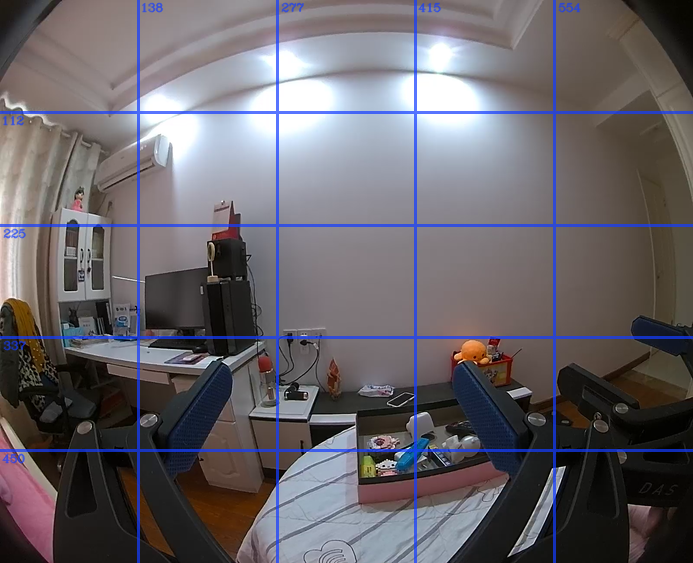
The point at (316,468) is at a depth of 0.4 metres.
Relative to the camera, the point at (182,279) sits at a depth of 1.4 metres.
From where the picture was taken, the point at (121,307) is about 1.6 metres away.
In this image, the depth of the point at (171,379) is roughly 1.0 metres.
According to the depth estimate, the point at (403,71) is 1.5 metres from the camera.
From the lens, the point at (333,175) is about 1.5 metres away.
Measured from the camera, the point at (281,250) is 1.5 metres away.
